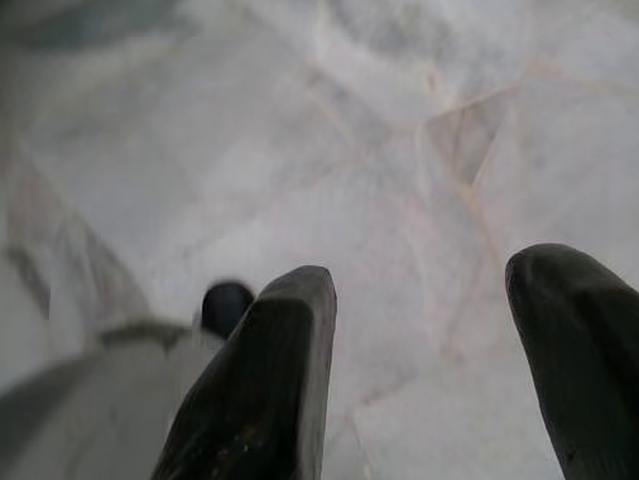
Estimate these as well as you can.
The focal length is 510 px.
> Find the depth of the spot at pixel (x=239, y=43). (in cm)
Its depth is about 65.3 cm.
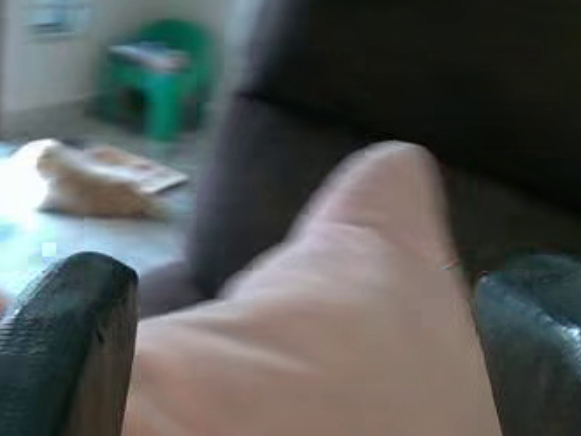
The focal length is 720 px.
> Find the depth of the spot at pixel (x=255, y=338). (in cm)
Its depth is about 25.2 cm.
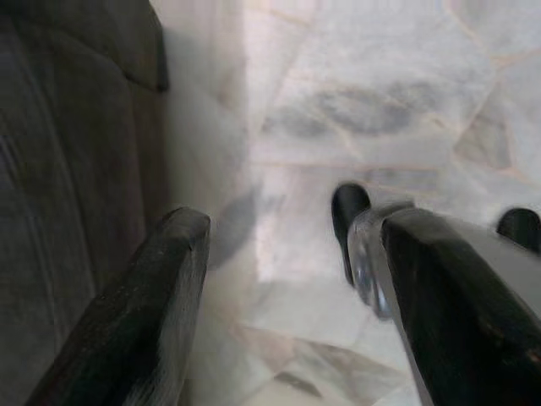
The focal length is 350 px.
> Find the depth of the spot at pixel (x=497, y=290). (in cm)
Its depth is about 6.2 cm.
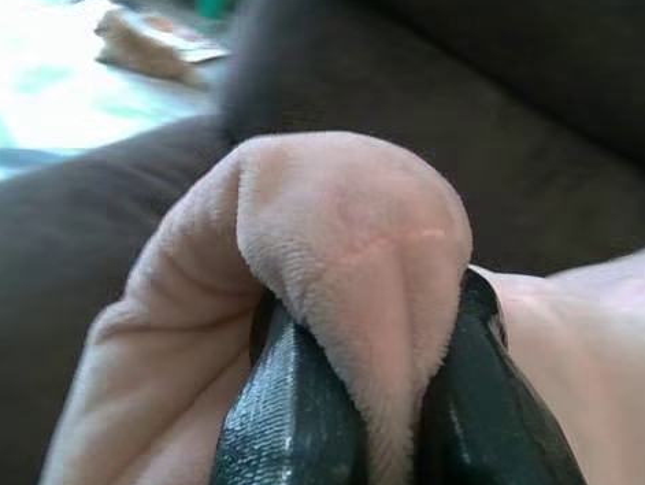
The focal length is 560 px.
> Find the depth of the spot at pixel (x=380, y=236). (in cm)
Its depth is about 6.6 cm.
